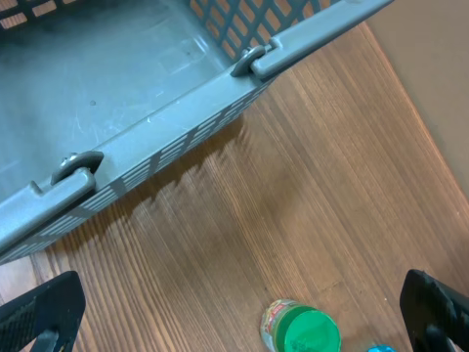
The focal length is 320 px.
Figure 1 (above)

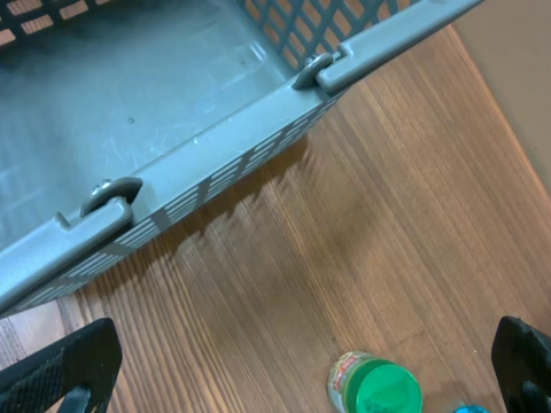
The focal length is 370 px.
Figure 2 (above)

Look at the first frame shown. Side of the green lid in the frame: right.
